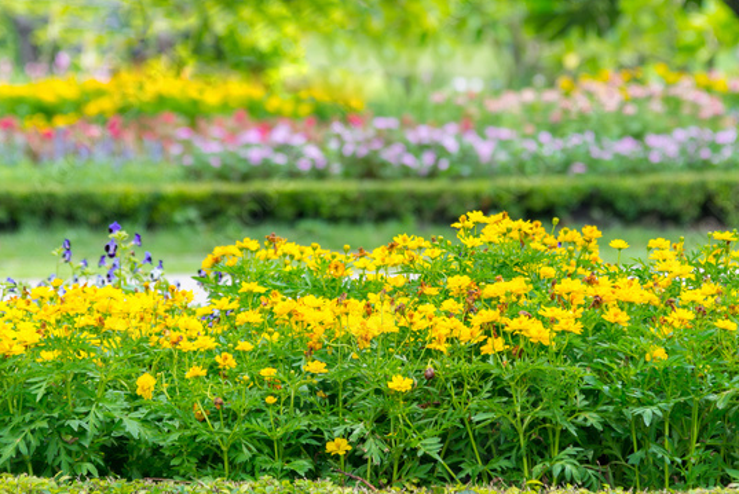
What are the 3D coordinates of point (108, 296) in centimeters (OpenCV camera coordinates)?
(-70, 13, 665)

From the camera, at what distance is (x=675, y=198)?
16978 mm

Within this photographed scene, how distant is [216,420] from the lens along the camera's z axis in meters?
6.20

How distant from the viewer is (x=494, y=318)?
20.5 ft

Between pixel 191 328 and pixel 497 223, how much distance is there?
5.13 ft

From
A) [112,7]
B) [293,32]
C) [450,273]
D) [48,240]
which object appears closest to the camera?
[450,273]

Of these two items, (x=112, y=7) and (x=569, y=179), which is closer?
(x=569, y=179)

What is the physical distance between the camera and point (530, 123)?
2032 cm

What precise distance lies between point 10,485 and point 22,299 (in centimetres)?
148

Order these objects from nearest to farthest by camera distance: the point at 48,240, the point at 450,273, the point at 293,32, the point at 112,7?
the point at 450,273, the point at 48,240, the point at 293,32, the point at 112,7

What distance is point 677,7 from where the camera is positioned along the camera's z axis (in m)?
39.1

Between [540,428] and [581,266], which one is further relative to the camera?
[581,266]

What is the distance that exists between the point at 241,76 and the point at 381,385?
25360 mm

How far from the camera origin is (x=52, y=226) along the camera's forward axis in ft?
57.8

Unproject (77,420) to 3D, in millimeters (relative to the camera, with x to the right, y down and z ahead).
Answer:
(-702, 417, 6016)

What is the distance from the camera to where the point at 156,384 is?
6.28 meters

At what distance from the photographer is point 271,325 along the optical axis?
6917mm

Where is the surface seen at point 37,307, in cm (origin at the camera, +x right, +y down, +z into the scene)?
(-93, 17, 701)

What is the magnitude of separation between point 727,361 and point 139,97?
1617 cm

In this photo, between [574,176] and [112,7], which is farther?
[112,7]

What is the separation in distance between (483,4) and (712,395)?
1342 inches

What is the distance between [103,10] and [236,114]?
2180cm

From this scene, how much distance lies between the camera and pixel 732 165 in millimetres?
18429
